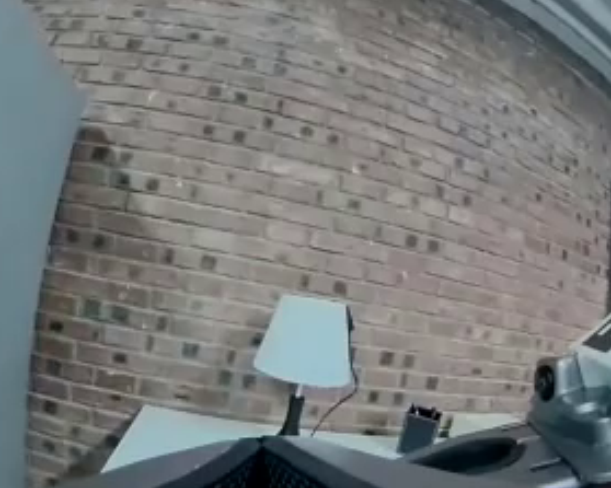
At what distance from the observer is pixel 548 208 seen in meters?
1.196

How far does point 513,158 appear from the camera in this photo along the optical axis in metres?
1.163

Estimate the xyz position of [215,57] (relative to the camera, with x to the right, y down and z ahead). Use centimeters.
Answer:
(-24.4, -54.8, 89.2)

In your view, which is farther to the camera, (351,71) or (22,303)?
(351,71)

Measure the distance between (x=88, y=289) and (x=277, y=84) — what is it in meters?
0.774

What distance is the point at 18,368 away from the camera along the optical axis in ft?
1.807

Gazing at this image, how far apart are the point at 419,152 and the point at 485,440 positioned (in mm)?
1003

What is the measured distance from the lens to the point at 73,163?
29.62 inches

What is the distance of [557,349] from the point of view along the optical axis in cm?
115.4

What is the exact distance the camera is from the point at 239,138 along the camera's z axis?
883 mm

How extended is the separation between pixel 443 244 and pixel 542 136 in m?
0.725

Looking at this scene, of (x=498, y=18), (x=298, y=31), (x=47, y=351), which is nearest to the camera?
(x=47, y=351)

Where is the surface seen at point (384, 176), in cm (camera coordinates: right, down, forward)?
(23.4, -20.2, 99.1)

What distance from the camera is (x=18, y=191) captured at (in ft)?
1.646

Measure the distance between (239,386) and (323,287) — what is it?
1.142ft

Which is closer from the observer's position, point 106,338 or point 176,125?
point 106,338

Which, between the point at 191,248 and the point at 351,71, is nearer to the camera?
the point at 191,248

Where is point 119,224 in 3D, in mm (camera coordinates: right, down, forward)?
(-473, -60, 771)

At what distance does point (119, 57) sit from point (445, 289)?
1.194 metres

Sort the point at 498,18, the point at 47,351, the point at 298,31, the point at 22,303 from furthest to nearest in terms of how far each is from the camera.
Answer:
the point at 498,18 → the point at 298,31 → the point at 47,351 → the point at 22,303

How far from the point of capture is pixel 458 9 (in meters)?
1.195

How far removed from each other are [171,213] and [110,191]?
17.6 cm

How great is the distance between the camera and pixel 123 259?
764mm
